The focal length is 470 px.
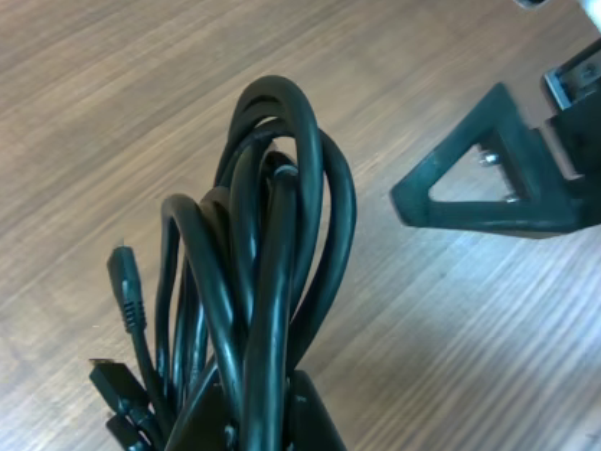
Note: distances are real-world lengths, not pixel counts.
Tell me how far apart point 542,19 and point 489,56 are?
8.8 centimetres

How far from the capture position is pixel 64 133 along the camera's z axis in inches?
14.56

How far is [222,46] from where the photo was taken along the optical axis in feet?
1.410

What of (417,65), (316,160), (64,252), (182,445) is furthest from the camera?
(417,65)

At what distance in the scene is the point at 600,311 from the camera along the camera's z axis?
364 mm

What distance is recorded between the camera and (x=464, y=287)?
1.174ft

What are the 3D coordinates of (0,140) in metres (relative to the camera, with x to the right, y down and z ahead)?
(-0.244, -0.069, 0.360)

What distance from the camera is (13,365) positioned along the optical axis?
0.956 feet

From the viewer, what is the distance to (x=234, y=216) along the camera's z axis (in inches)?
3.74

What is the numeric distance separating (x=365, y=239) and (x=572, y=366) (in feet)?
0.556

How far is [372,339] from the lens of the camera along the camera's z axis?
33.2 cm

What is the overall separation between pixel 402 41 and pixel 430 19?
45mm

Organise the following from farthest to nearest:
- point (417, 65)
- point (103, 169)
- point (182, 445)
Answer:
point (417, 65), point (103, 169), point (182, 445)

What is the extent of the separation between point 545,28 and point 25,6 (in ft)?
1.684

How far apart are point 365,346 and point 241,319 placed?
10.20 inches

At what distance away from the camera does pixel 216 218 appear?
99 mm

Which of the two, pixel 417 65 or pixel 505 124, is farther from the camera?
pixel 417 65

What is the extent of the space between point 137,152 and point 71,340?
156mm

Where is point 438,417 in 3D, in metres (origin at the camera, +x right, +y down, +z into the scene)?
(0.091, 0.127, 0.316)

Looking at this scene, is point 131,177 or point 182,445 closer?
point 182,445

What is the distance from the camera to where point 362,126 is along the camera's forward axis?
1.344 feet

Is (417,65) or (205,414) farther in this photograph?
(417,65)

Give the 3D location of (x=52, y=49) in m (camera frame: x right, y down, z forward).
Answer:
(-0.225, -0.160, 0.405)
